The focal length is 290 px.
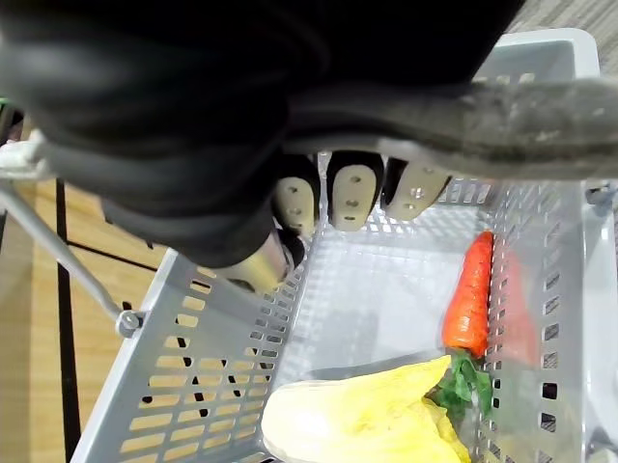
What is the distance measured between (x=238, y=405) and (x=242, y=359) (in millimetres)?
46

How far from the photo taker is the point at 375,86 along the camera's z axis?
0.201 ft

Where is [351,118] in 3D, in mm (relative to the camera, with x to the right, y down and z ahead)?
(11, -28, 65)

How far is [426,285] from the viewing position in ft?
1.07

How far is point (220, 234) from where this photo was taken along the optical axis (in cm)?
7.1

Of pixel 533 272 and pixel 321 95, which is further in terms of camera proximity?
pixel 533 272

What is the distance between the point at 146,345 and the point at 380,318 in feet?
0.78

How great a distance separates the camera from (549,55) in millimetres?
173

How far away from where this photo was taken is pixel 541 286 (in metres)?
0.15

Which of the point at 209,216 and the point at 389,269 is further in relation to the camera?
the point at 389,269

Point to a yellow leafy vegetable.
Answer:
(357, 420)

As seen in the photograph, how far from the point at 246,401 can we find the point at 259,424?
40 mm

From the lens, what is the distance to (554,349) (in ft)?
0.42

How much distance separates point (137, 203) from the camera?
0.06 meters

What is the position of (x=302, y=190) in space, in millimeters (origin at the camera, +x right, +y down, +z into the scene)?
(0, -16, 89)

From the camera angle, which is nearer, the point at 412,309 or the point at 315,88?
the point at 315,88

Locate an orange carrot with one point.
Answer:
[468, 294]

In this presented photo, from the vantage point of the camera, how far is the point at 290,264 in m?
0.12

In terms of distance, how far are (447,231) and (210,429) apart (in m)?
0.32
